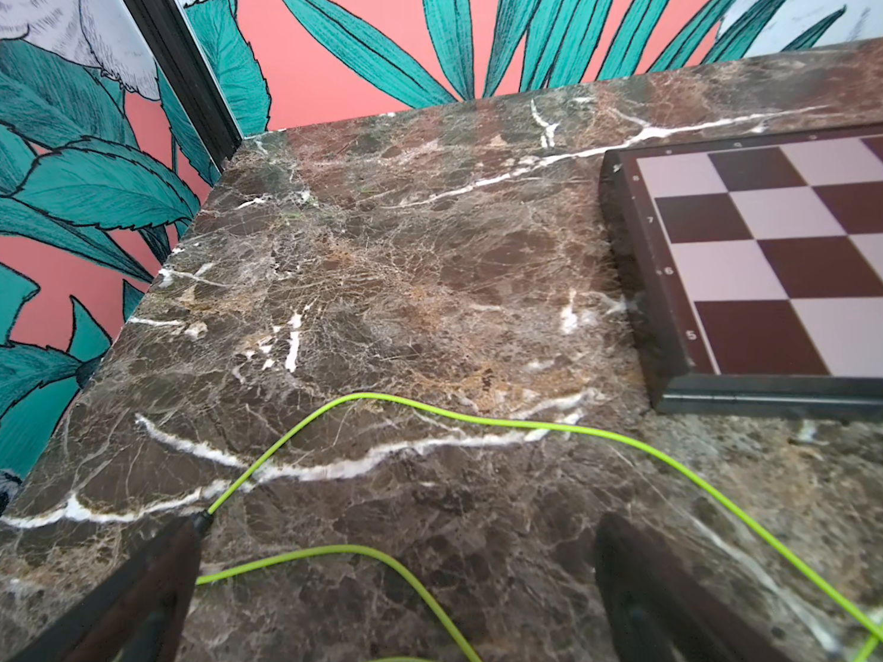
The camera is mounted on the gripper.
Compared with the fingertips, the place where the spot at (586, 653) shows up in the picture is lower.
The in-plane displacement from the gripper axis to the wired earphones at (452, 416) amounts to 26 mm to the right and 34 mm down.
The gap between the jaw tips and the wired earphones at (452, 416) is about 88 mm.
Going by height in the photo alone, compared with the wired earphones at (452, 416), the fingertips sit lower.
